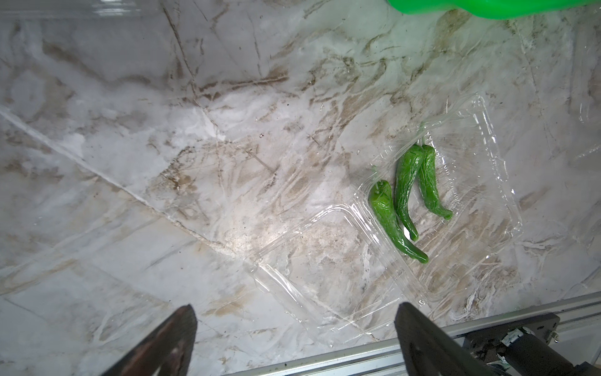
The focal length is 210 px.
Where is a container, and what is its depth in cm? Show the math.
Pixel: (335, 270)
Edge pixels: (301, 322), (498, 151)
Size in the image = √((498 − 301)² + (322 − 151)²) = 261 px
Real size ≈ 32.1 cm
Distance = focal length × real size / size in the image = 210 × 32.1 / 261 = 25.8 cm
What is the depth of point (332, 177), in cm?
22.8
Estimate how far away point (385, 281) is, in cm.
28.4
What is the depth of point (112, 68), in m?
0.164
